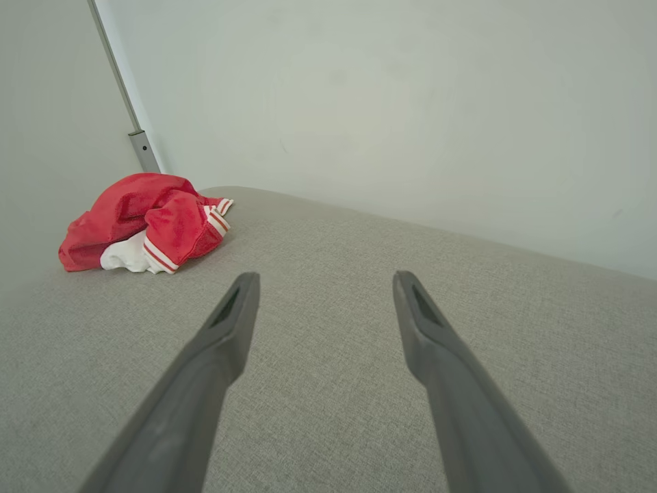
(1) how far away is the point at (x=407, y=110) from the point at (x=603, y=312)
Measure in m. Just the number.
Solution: 0.359
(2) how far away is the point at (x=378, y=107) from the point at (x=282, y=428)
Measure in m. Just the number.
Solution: 0.462
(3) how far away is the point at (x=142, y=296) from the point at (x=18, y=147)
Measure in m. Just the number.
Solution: 0.670
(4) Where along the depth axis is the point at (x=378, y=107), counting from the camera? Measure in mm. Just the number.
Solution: 514
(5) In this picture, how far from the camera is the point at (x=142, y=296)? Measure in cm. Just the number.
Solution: 32.9
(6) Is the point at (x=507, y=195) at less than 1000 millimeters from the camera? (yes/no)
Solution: yes
